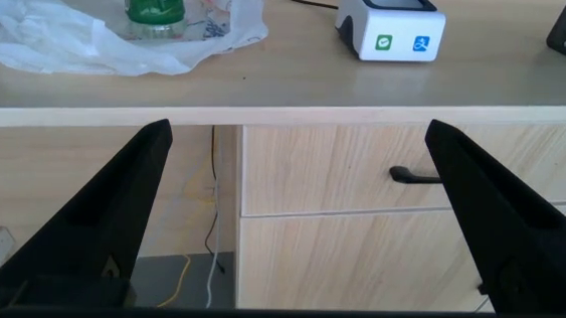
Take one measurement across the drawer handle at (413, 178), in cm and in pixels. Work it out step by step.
True span ≈ 5.4 cm
Edges: (389, 171), (433, 184)
Apparent span = √((433 − 389)² + (184 − 171)²) = 46 px
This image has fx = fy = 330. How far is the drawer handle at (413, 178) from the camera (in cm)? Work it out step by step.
Depth = focal length × true span / apparent span = 330 × 5.4 / 46 = 38.7 cm
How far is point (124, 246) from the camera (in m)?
0.087
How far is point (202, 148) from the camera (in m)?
0.855
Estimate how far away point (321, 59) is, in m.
0.367
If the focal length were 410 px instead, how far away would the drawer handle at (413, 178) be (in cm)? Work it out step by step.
Depth = focal length × true span / apparent span = 410 × 5.4 / 46 = 48.1 cm
